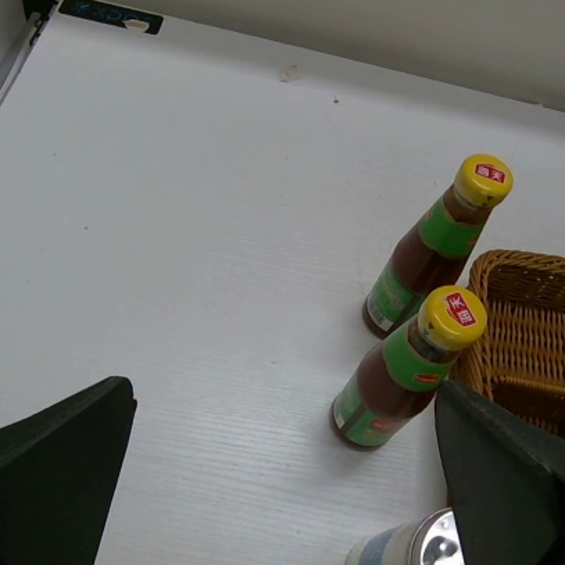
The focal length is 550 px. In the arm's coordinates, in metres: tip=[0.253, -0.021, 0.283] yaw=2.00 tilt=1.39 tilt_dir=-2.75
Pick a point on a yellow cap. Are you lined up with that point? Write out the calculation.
Yellow cap: pixel (485, 179)
Spot straight below the gripper: (218, 534)
Error right in the image ≈ 0.132 m
Error up in the image ≈ 0.176 m
Image right, in the arm's axes = (cos(yaw), sin(yaw)) = (cos(2.00), sin(2.00)) = (-0.416, 0.909)
Image up, in the arm's axes = (-sin(yaw), cos(yaw)) = (-0.909, -0.416)
Move = error right × image right + error up × image up = 0.132 × (-0.416, 0.909) + 0.176 × (-0.909, -0.416) = (-0.215, 0.047) m
Goal = tip + move = (0.253, -0.021) + (-0.215, 0.047) = (0.038, 0.026) m
Length of the move = √((-0.215)² + 0.047²) = 0.220 m
Lined up (within 0.02 m)? 0.220 ≥ 0.02, so no
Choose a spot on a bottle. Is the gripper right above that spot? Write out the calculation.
Bottle: pixel (429, 258)
Spot straight below the gripper: (218, 534)
Error right in the image ≈ 0.127 m
Error up in the image ≈ 0.169 m
Image right, in the arm's axes = (cos(yaw), sin(yaw)) = (cos(2.00), sin(2.00)) = (-0.416, 0.909)
Image up, in the arm's axes = (-sin(yaw), cos(yaw)) = (-0.909, -0.416)
Move = error right × image right + error up × image up = 0.127 × (-0.416, 0.909) + 0.169 × (-0.909, -0.416) = (-0.206, 0.045) m
Goal = tip + move = (0.253, -0.021) + (-0.206, 0.045) = (0.047, 0.024) m
Length of the move = √((-0.206)² + 0.045²) = 0.211 m
Lined up (within 0.02 m)? 0.211 ≥ 0.02, so no
